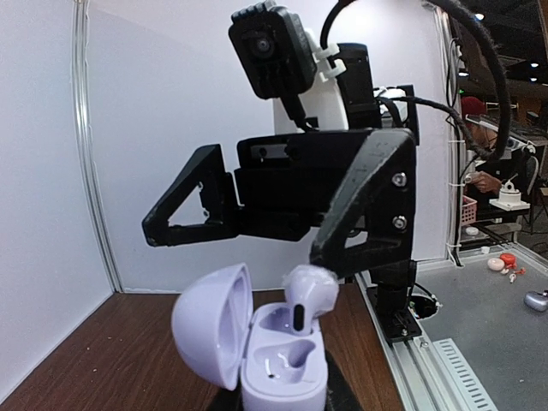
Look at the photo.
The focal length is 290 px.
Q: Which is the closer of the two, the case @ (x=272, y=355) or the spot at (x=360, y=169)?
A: case @ (x=272, y=355)
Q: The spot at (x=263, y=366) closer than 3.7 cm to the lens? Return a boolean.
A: false
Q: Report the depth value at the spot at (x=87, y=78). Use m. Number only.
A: 0.665
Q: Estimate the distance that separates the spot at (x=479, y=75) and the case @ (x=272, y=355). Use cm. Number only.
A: 71.0
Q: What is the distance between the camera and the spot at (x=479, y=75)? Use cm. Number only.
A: 49.3
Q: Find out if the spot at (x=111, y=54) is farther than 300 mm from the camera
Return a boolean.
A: true
